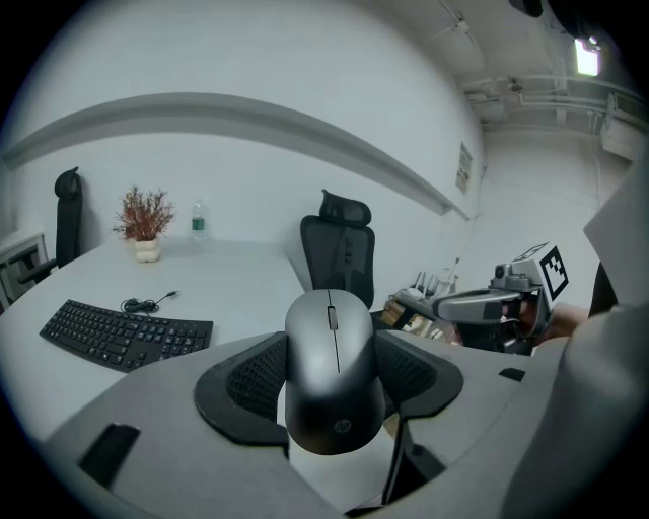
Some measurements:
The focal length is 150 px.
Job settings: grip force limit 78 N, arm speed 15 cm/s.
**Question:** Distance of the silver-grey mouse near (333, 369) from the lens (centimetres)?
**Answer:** 7.5 cm

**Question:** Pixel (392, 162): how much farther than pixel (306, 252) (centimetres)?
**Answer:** 27.4 cm

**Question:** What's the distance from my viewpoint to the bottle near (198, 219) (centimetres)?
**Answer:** 63.6 cm

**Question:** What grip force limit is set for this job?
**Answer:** 78 N

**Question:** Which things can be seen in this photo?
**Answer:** A computer mouse, a keyboard with a coiled cable, a potted plant, a bottle, office chairs, a desk and a gripper with a black-and-white marker are in view.

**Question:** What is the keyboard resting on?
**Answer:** A white desk

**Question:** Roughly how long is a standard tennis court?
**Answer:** A standard tennis court is about 23.8 metres (78 feet) long.

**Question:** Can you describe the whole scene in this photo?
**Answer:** A gripper with black fingers holds a grey computer mouse in the foreground, seen through a wide fisheye lens. Behind it is a white desk with a black keyboard, a potted reddish plant and a clear bottle. Black mesh chairs stand near the desk in a white-walled room with pipes along the ceiling.

